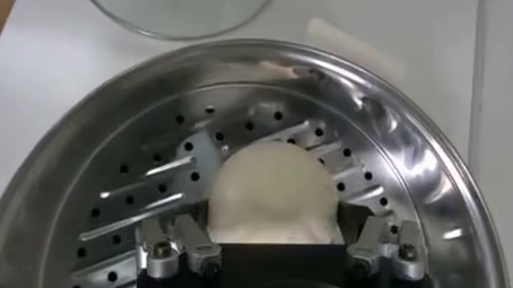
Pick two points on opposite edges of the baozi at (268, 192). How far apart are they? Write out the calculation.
True size ≈ 7.8 cm
Edge pixels: (211, 192), (337, 192)
Size in the image = 337 - 211 = 126 px
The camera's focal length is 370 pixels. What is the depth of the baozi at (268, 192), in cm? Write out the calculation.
Depth = focal length · true size / size in the image = 370 · 7.8 / 126 = 22.9 cm
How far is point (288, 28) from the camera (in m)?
0.482
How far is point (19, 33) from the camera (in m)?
0.433
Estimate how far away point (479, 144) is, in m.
0.475
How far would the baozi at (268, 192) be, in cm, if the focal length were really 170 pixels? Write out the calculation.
Depth = focal length · true size / size in the image = 170 · 7.8 / 126 = 10.5 cm
